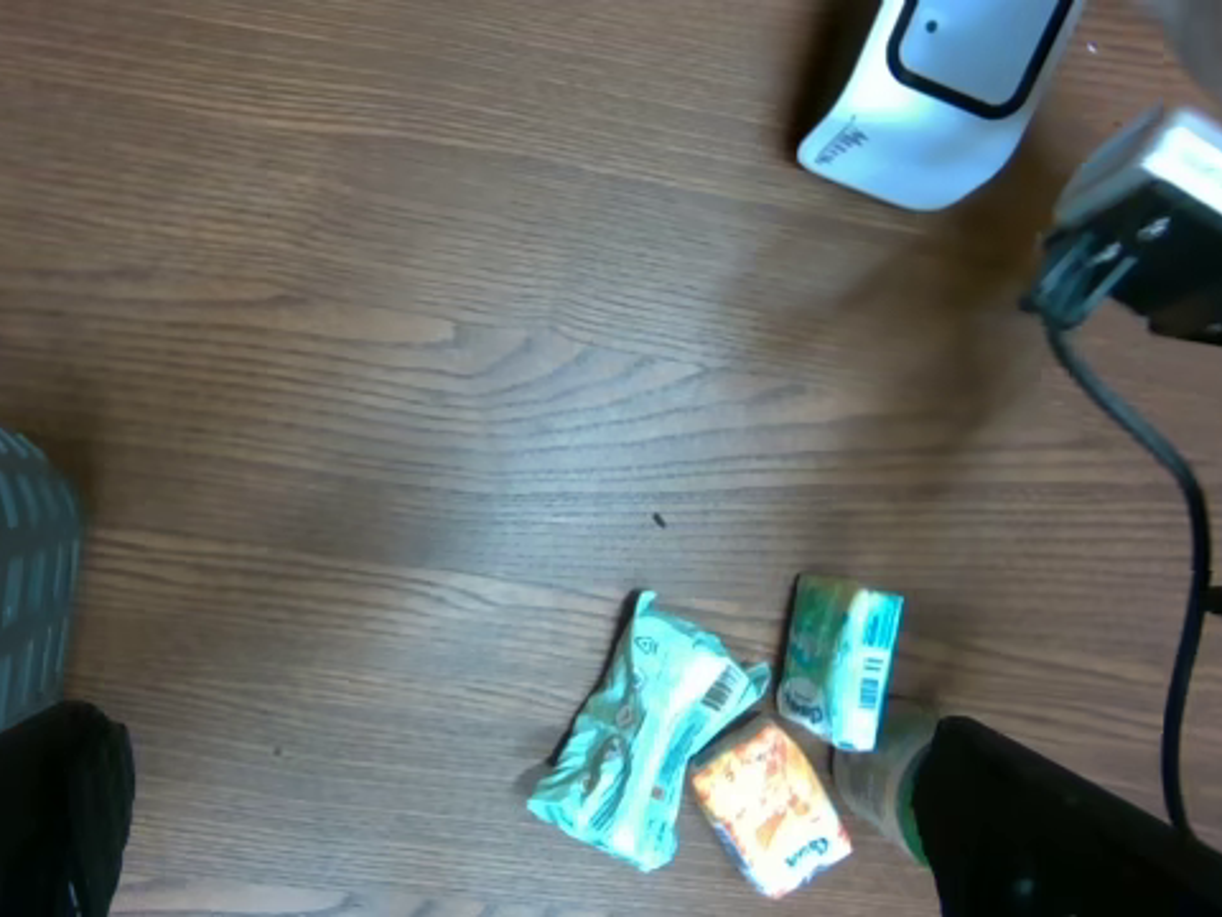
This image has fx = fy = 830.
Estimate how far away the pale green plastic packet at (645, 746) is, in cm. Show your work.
Actual size ≈ 11.2 cm
Edges: (593, 844), (707, 633)
Apparent size = √((707 − 593)² + (844 − 633)²) = 240 px
Distance = focal length × actual size / apparent size = 830 × 11.2 / 240 = 38.7 cm
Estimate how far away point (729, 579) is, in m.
0.430
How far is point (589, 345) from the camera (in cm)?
42.1
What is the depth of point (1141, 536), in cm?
46.3
